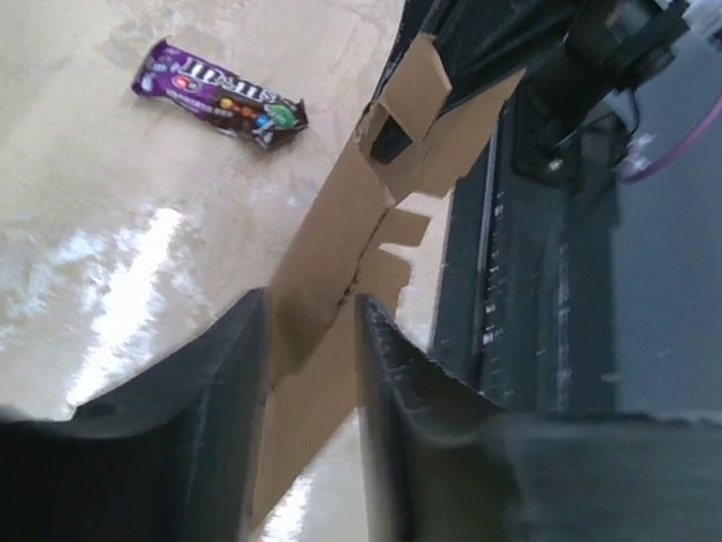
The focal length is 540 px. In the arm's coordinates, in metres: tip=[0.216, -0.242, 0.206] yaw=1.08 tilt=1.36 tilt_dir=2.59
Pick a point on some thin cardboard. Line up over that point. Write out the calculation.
Thin cardboard: pixel (333, 260)
Going straight down, the gripper lands at: (228, 415)
Error right in the image ≈ 0.010 m
Error up in the image ≈ 0.019 m
Image right, in the arm's axes = (cos(yaw), sin(yaw)) = (cos(1.08), sin(1.08)) = (0.471, 0.882)
Image up, in the arm's axes = (-sin(yaw), cos(yaw)) = (-0.882, 0.471)
Move = error right × image right + error up × image up = 0.010 × (0.471, 0.882) + 0.019 × (-0.882, 0.471) = (-0.012, 0.018) m
Target = tip + move = (0.216, -0.242) + (-0.012, 0.018) = (0.204, -0.224) m
Distance to move = √((-0.012)² + 0.018²) = 0.022 m
Lined up before the move (within 0.02 m)? 0.022 ≥ 0.02, so no
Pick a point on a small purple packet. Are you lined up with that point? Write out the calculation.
Small purple packet: pixel (243, 110)
Going straight down, the gripper lands at: (228, 415)
Error right in the image ≈ -0.011 m, after correcting for the viewing angle (in raw pixels, the point is right of the landing spot)
Error up in the image ≈ 0.205 m
Image right, in the arm's axes = (cos(yaw), sin(yaw)) = (cos(1.08), sin(1.08)) = (0.471, 0.882)
Image up, in the arm's axes = (-sin(yaw), cos(yaw)) = (-0.882, 0.471)
Move = error right × image right + error up × image up = -0.011 × (0.471, 0.882) + 0.205 × (-0.882, 0.471) = (-0.186, 0.087) m
Target = tip + move = (0.216, -0.242) + (-0.186, 0.087) = (0.030, -0.155) m
Distance to move = √((-0.186)² + 0.087²) = 0.205 m
Lined up (within 0.02 m)? 0.205 ≥ 0.02, so no
